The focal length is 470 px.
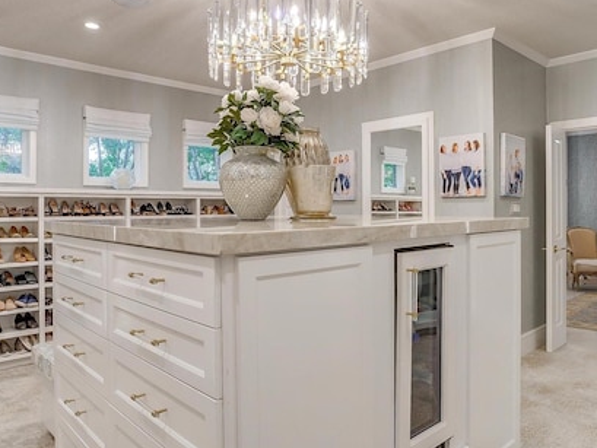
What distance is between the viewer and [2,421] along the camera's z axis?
9.93ft

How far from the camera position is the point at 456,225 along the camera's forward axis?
1796mm

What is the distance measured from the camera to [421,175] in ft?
14.6

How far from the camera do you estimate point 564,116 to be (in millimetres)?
4483

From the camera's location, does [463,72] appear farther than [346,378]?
Yes

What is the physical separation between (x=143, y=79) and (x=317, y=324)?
4548 millimetres

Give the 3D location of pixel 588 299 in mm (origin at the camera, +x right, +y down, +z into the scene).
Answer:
(4023, 1047, 6444)

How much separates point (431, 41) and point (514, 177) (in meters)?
1.39

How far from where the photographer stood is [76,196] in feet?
14.9

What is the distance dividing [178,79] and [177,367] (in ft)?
14.9

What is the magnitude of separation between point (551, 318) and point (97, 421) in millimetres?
3872

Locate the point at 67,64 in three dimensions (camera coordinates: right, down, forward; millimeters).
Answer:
(-2210, -1532, 4612)

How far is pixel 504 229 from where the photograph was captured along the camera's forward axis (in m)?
2.10

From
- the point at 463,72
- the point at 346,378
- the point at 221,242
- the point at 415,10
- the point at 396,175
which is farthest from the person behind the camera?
the point at 396,175

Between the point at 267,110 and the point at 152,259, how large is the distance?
0.63 m

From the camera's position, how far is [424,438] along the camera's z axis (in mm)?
1736

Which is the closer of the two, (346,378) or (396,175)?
(346,378)

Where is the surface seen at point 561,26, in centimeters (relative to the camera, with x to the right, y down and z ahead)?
(211, -158, 369)

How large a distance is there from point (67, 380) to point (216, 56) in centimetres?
193

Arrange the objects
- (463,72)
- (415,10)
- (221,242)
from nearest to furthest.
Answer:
(221,242), (415,10), (463,72)

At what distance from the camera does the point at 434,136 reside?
4.27 m

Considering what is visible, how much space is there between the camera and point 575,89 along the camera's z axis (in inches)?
173

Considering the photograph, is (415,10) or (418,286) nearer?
(418,286)
